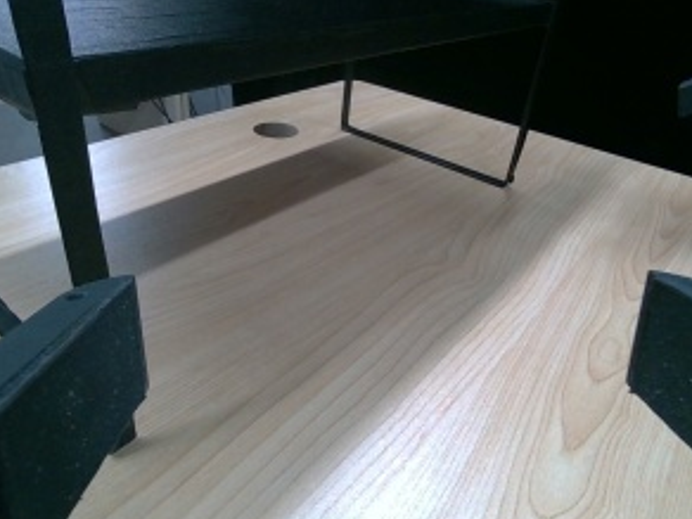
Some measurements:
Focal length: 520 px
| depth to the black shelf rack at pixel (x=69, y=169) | 6 inches. |
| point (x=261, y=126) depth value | 26 inches. |
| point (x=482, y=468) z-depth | 10 inches. |
